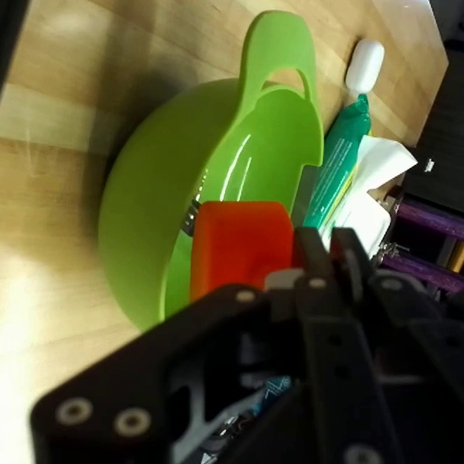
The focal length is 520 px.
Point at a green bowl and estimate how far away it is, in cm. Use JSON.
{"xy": [180, 149], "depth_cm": 26.4}
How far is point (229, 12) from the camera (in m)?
0.37
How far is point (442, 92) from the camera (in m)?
1.31
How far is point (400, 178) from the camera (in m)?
1.09
